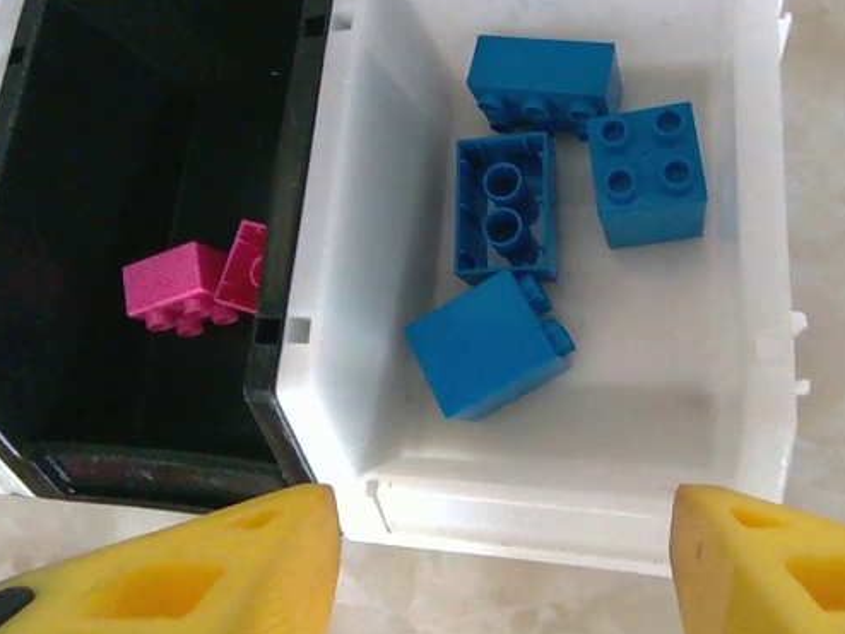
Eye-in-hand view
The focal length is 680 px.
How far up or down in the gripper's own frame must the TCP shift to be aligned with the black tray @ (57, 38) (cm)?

up by 4 centimetres

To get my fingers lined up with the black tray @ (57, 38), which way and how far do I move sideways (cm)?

left by 15 centimetres

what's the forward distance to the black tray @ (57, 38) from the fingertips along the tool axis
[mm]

176 millimetres

